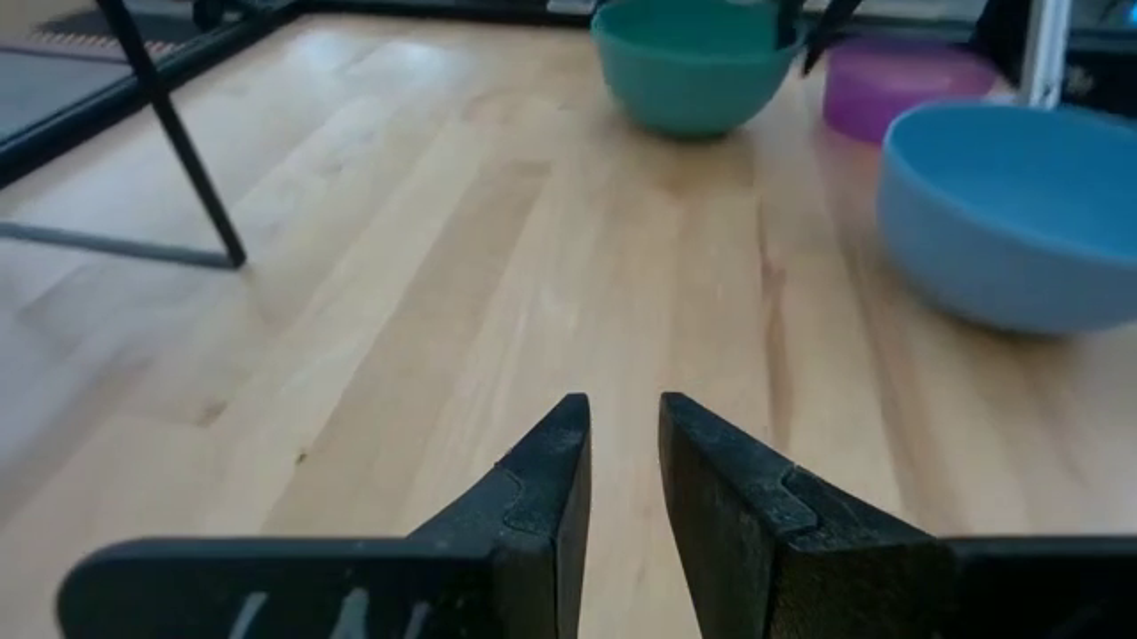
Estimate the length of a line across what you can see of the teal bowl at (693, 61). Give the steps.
Real span ≈ 12.2 cm
Opposite edges: (603, 68), (787, 68)
Span in pixels = 787 − 603 = 184 px
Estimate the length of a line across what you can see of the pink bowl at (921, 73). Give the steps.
Real span ≈ 10.3 cm
Opposite edges: (825, 88), (966, 96)
Span in pixels = √((966 − 825)² + (96 − 88)²) = 141 px
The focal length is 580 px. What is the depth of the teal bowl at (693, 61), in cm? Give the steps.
Depth = focal length × real span ÷ span in pixels = 580 × 12.2 ÷ 184 = 38.5 cm
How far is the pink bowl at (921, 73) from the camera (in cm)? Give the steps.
Depth = focal length × real span ÷ span in pixels = 580 × 10.3 ÷ 141 = 42.4 cm
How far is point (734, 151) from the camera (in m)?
0.416
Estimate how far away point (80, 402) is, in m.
0.250
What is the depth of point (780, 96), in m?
0.487
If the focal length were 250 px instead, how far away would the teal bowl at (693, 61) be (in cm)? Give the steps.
Depth = focal length × real span ÷ span in pixels = 250 × 12.2 ÷ 184 = 16.6 cm
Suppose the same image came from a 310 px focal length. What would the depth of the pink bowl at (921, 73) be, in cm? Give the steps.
Depth = focal length × real span ÷ span in pixels = 310 × 10.3 ÷ 141 = 22.6 cm
